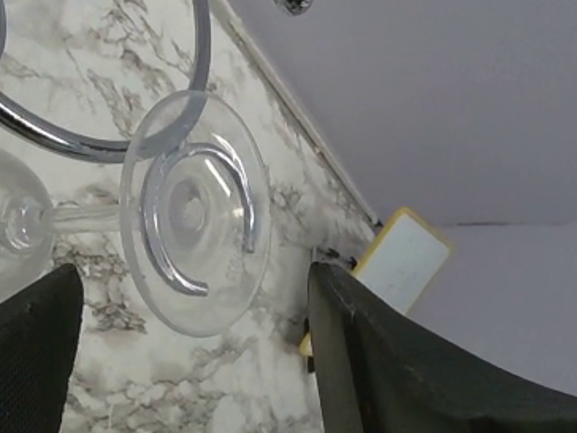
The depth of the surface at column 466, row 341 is 101.6 cm.
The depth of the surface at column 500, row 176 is 93.2 cm.
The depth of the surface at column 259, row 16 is 68.8 cm.
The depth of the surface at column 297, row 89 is 80.6 cm.
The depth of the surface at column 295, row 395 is 78.8 cm.
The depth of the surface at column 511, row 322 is 100.2 cm.
